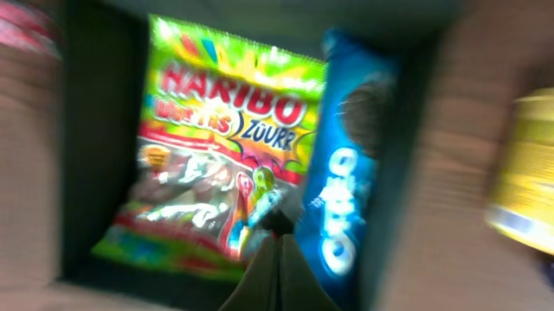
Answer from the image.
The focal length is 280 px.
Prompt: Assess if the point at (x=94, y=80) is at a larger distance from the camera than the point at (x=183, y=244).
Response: No

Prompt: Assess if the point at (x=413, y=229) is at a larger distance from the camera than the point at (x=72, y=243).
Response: Yes

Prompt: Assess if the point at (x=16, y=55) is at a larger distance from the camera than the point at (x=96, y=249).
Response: Yes

